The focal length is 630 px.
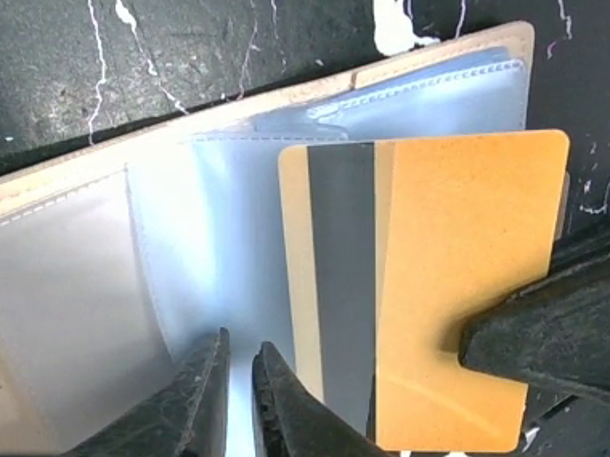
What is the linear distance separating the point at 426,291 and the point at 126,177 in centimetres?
6.8

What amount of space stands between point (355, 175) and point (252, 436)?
0.243 feet

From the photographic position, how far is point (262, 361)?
12.7 cm

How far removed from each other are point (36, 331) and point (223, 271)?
0.134 feet

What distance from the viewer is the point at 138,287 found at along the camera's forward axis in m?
0.12

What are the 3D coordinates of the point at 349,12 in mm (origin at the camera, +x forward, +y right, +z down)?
(139, 9, -46)

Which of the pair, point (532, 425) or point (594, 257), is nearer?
point (594, 257)

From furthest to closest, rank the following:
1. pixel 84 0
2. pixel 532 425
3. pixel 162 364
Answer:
pixel 532 425, pixel 162 364, pixel 84 0

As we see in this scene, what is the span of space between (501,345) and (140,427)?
0.264 feet

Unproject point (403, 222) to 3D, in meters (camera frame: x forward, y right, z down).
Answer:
(0.133, 0.020, -0.001)

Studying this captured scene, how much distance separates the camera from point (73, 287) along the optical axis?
116 millimetres

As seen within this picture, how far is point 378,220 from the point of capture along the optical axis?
135 mm

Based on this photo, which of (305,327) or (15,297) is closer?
(15,297)

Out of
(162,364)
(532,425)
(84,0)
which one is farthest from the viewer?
(532,425)

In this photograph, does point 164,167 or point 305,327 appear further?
point 305,327

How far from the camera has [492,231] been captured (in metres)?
0.13

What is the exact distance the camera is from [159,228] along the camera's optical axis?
0.407ft

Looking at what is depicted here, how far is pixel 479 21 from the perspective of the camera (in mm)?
163

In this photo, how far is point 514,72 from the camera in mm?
172

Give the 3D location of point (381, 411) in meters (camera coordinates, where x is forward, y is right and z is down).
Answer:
(0.152, 0.018, 0.045)

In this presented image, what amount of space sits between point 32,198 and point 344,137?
0.07 m

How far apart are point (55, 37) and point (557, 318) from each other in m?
0.11

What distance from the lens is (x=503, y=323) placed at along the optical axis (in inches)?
5.23
